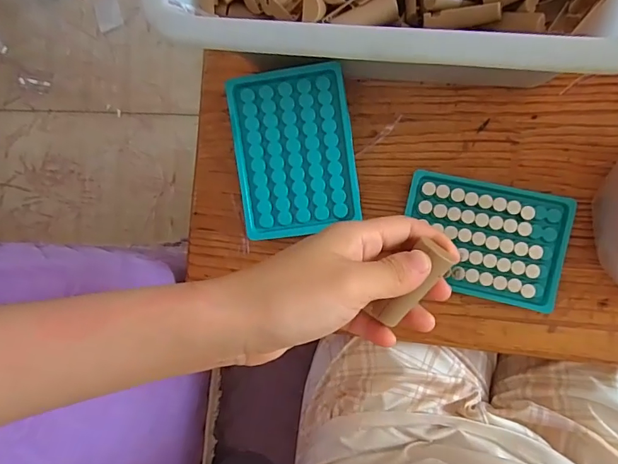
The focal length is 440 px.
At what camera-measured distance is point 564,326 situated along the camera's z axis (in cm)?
35.1

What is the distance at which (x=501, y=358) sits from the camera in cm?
43.3

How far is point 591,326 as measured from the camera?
347mm

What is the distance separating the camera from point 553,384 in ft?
1.227

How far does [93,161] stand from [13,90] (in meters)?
0.243

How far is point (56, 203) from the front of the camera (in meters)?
1.053

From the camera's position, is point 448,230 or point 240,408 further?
point 240,408

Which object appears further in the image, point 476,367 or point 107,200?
point 107,200

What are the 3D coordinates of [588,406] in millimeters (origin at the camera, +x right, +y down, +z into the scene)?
(237, 147, 353)

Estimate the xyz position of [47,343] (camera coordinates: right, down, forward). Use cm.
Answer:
(-10.7, 4.6, 18.6)

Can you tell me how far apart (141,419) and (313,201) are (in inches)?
9.73

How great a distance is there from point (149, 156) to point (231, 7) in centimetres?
79.4

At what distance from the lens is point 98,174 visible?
1.039m

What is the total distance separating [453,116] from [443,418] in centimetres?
26.4

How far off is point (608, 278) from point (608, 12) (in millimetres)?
196

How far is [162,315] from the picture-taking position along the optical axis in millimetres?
188

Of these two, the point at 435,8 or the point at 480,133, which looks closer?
the point at 435,8

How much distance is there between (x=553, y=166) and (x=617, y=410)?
0.209 m

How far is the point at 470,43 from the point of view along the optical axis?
27.9cm

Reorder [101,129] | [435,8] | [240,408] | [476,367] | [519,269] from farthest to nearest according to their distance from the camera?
[101,129] > [240,408] > [476,367] > [519,269] > [435,8]

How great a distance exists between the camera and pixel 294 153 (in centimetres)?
36.5

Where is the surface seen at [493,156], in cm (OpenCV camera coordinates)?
(15.9, -6.4, 37.0)

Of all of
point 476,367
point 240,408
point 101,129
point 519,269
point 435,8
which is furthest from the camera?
point 101,129
